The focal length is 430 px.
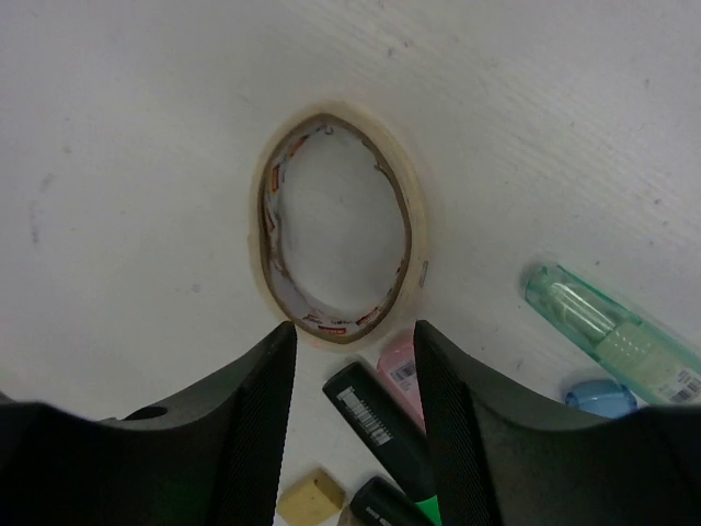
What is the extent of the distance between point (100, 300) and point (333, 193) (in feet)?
0.480

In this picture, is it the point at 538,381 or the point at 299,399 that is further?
the point at 299,399

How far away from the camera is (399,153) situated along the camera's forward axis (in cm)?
16.8

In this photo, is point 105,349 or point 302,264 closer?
point 302,264

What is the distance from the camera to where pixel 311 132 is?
0.591 feet

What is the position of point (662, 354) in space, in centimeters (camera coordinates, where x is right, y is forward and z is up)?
(11.9, 16.8, -3.3)

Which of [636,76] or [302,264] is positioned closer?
[636,76]

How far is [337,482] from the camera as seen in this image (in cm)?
23.4

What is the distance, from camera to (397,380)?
196 mm

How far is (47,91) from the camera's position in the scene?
20.4 cm

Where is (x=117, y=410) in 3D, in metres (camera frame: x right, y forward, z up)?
(-0.143, 0.253, -0.083)

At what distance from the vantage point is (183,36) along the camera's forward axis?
0.602ft

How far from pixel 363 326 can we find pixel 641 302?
0.117m

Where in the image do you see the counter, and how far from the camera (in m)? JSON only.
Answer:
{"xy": [131, 164], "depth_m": 0.206}

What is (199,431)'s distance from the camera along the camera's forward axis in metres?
0.060

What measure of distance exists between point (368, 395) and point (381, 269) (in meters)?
0.060

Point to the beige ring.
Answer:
(416, 236)

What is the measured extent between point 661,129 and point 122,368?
28.3 centimetres

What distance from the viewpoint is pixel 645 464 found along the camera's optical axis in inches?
1.37
